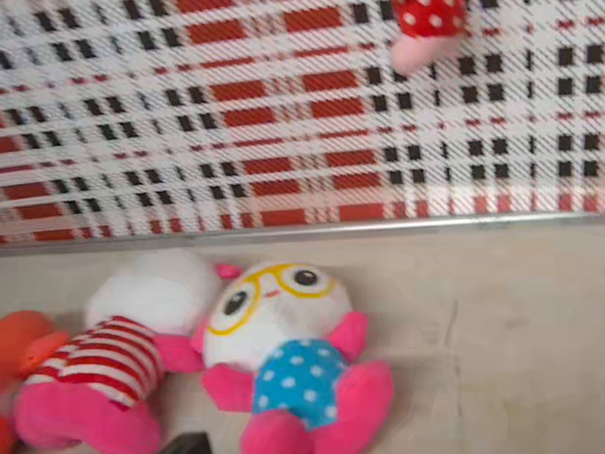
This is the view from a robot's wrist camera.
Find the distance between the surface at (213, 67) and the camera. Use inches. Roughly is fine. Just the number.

25

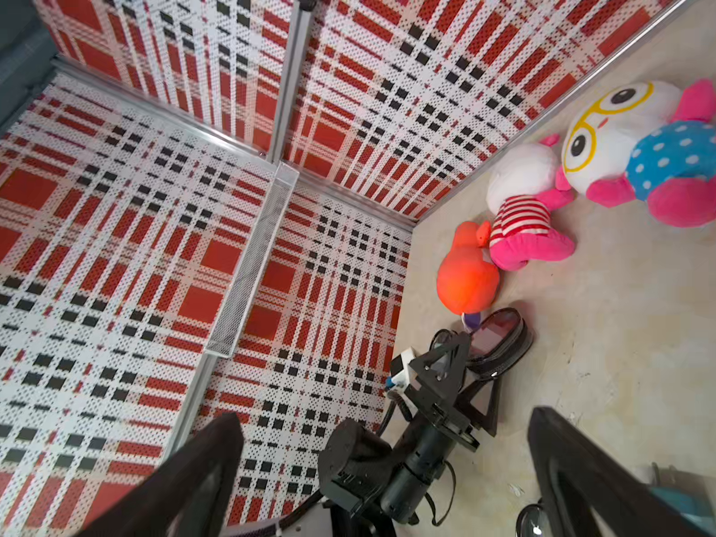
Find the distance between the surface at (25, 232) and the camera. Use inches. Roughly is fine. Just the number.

26

